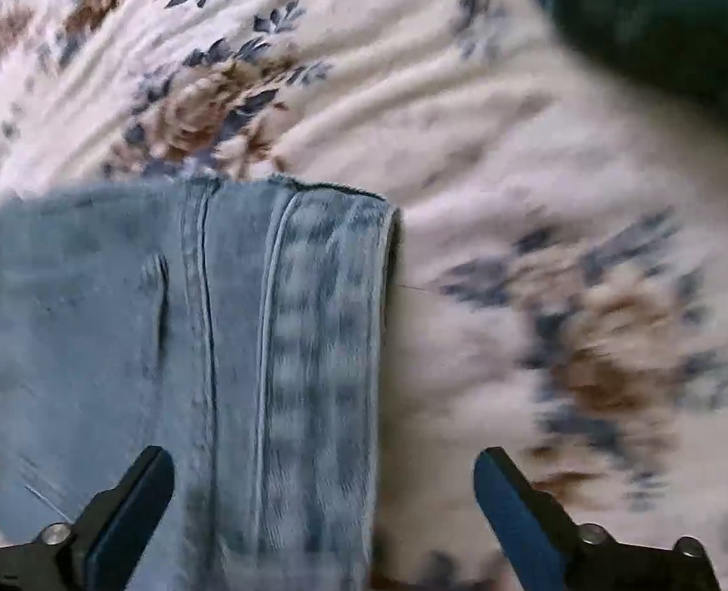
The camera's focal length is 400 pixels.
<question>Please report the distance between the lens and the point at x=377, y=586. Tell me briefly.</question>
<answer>15.1 cm from the camera.</answer>
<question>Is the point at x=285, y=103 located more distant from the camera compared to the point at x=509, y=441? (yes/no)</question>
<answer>Yes</answer>
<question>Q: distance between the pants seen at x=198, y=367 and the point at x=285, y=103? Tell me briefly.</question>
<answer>My estimate is 13.5 cm.</answer>
